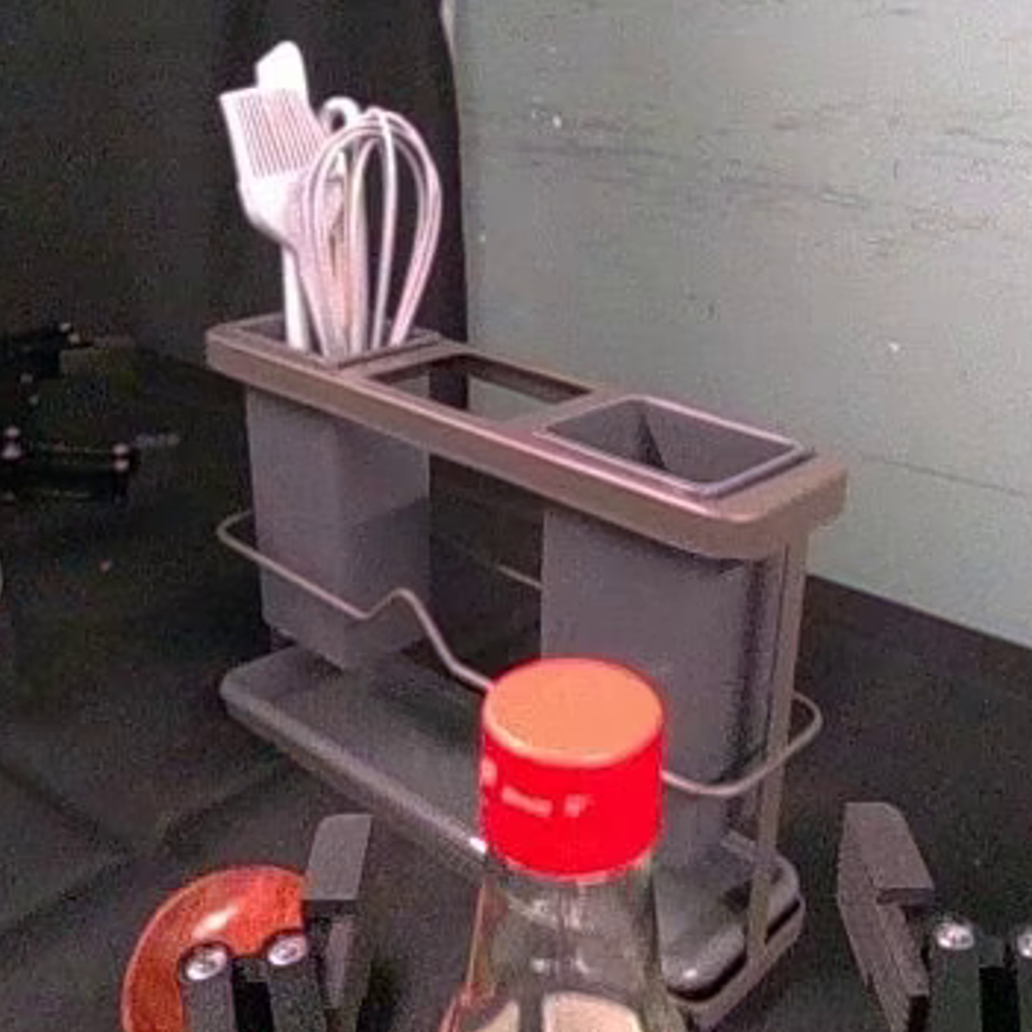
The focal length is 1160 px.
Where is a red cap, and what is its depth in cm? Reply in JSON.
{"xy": [568, 724], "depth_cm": 17.7}
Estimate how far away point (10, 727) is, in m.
0.461
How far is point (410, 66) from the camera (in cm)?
100.7
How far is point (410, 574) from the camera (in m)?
0.439
